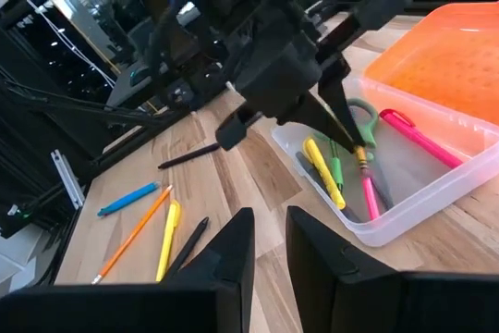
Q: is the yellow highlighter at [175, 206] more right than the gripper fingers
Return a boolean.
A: False
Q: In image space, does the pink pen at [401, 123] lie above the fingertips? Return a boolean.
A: True.
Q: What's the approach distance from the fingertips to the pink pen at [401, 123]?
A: Only counting the approach direction, the pink pen at [401, 123] is forward of the fingertip plane by 8.2 inches.
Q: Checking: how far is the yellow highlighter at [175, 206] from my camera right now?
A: Measured from the camera, the yellow highlighter at [175, 206] is 17.0 inches away.
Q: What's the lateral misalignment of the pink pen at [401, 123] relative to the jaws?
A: Seen from the wrist camera, the pink pen at [401, 123] is offset from the fingertips by 6.2 inches to the right.
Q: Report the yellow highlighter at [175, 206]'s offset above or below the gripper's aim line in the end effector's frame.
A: For the arm to point straight at the yellow highlighter at [175, 206], its up/down shift in the gripper's frame is 5.9 inches down.
